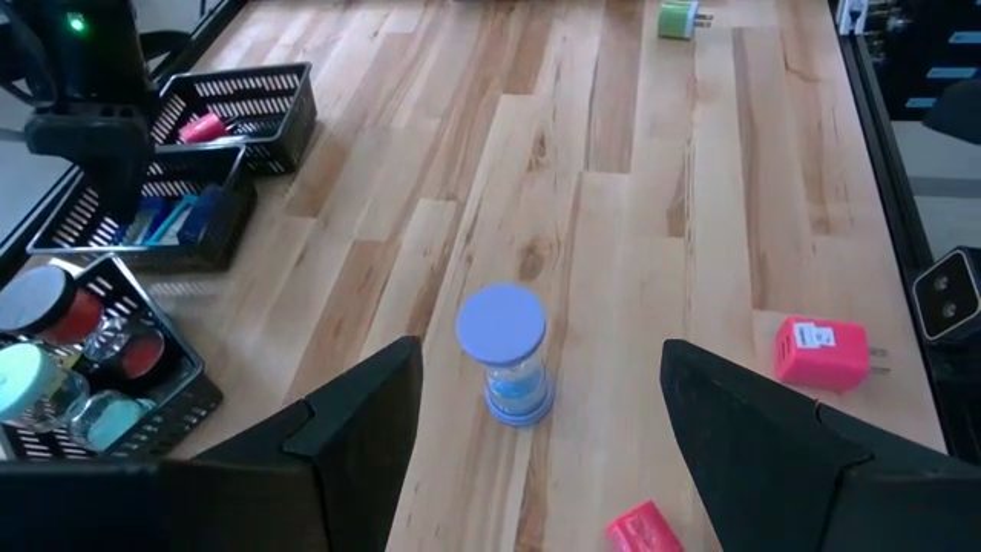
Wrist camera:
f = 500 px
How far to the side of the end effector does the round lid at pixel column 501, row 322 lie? 0.3 inches left
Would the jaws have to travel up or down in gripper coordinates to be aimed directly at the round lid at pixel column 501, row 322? down
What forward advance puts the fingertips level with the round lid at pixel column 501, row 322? 5.0 inches
